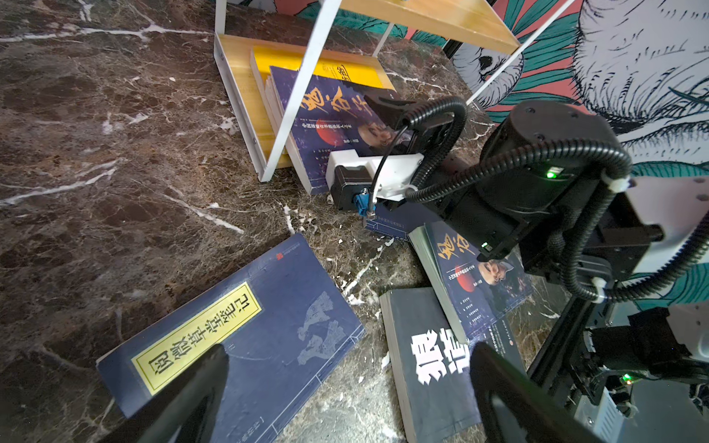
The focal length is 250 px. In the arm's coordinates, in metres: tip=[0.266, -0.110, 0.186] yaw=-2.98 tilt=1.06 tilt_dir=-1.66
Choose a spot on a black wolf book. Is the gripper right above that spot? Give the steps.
Black wolf book: pixel (429, 364)
Spot straight below the gripper: (268, 368)
Offset right in the picture ~ 0.182 m
Offset up in the picture ~ 0.003 m
Picture right, in the arm's axes = (cos(yaw), sin(yaw)) = (cos(-2.98), sin(-2.98)) = (-0.987, -0.161)
Picture up, in the arm's axes = (-sin(yaw), cos(yaw)) = (0.161, -0.987)
Move = offset right * picture right + offset up * picture up = 0.182 * (-0.987, -0.161) + 0.003 * (0.161, -0.987) = (-0.179, -0.032) m
New position = tip + move = (0.266, -0.110) + (-0.179, -0.032) = (0.087, -0.142) m
Length of the move = sqrt((-0.179)**2 + (-0.032)**2) = 0.182 m
Lined up (within 0.02 m)? 0.182 >= 0.02, so no
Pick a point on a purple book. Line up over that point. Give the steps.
Purple book: pixel (326, 119)
Spot straight below the gripper: (268, 368)
Offset right in the picture ~ 0.022 m
Offset up in the picture ~ 0.246 m
Picture right, in the arm's axes = (cos(yaw), sin(yaw)) = (cos(-2.98), sin(-2.98)) = (-0.987, -0.161)
Picture up, in the arm's axes = (-sin(yaw), cos(yaw)) = (0.161, -0.987)
Move = offset right * picture right + offset up * picture up = 0.022 * (-0.987, -0.161) + 0.246 * (0.161, -0.987) = (0.018, -0.246) m
New position = tip + move = (0.266, -0.110) + (0.018, -0.246) = (0.284, -0.356) m
Length of the move = sqrt(0.018**2 + (-0.246)**2) = 0.247 m
Already lined up (within 0.02 m)? 0.247 >= 0.02, so no
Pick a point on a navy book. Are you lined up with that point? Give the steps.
Navy book: pixel (237, 337)
Spot straight below the gripper: (268, 368)
Offset right in the picture ~ -0.031 m
Offset up in the picture ~ 0.022 m
Picture right, in the arm's axes = (cos(yaw), sin(yaw)) = (cos(-2.98), sin(-2.98)) = (-0.987, -0.161)
Picture up, in the arm's axes = (-sin(yaw), cos(yaw)) = (0.161, -0.987)
Move = offset right * picture right + offset up * picture up = -0.031 * (-0.987, -0.161) + 0.022 * (0.161, -0.987) = (0.034, -0.017) m
New position = tip + move = (0.266, -0.110) + (0.034, -0.017) = (0.300, -0.127) m
Length of the move = sqrt(0.034**2 + (-0.017)**2) = 0.038 m
Lined up (within 0.02 m)? 0.038 >= 0.02, so no
